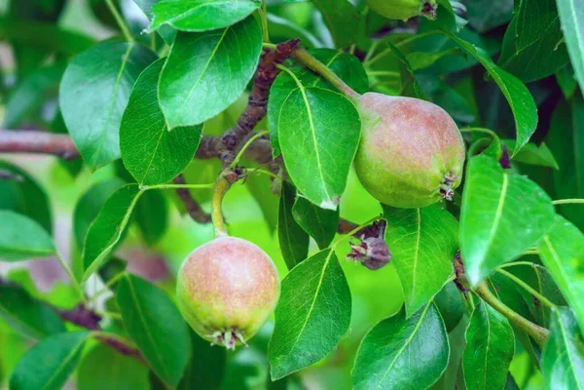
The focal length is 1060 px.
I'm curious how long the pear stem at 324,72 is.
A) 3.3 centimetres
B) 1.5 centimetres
A
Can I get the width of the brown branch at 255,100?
0.8 centimetres.
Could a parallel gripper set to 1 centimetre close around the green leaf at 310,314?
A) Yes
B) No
B
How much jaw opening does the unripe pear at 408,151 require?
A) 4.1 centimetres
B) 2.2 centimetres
A
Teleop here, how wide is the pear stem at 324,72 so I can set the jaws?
0.4 centimetres.
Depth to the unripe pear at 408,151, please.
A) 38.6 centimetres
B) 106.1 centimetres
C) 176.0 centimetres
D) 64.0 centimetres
A
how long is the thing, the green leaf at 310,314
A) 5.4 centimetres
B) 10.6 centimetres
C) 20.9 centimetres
A
